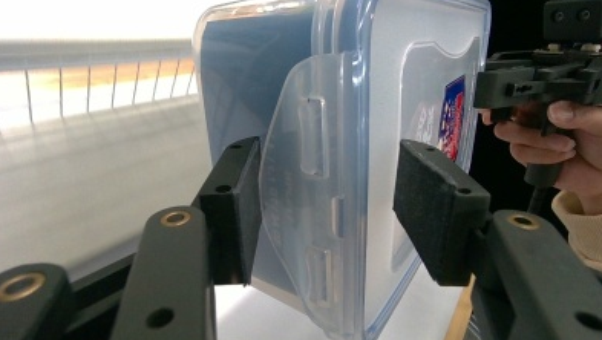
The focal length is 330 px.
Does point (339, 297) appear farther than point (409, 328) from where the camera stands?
No

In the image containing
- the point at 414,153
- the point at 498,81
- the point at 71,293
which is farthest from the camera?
the point at 498,81

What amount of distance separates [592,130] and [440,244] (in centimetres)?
23.9

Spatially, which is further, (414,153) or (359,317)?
(359,317)

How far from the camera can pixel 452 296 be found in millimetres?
447

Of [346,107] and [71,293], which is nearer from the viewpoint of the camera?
[71,293]

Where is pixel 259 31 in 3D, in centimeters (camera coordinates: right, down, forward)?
(-1.5, -5.2, 12.6)

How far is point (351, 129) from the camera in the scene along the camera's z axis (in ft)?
0.340

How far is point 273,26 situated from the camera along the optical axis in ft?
0.393

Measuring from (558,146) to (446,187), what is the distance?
0.236 m

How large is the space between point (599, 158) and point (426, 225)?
26.1 centimetres

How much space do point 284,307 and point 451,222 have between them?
0.913ft

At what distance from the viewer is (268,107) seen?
0.137 metres

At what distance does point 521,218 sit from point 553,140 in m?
0.233

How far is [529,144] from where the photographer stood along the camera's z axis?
27.1cm

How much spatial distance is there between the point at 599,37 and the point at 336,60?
0.840ft

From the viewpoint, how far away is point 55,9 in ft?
1.464

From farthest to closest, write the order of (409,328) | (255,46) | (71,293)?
(409,328) → (255,46) → (71,293)

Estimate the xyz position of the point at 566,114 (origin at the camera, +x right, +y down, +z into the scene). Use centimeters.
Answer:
(18.0, -3.8, 22.0)

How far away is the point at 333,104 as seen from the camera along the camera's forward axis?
0.103 meters

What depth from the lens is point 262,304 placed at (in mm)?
317

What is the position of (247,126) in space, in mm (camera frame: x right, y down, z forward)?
(-24, -20, 151)

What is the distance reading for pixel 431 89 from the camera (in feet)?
0.603
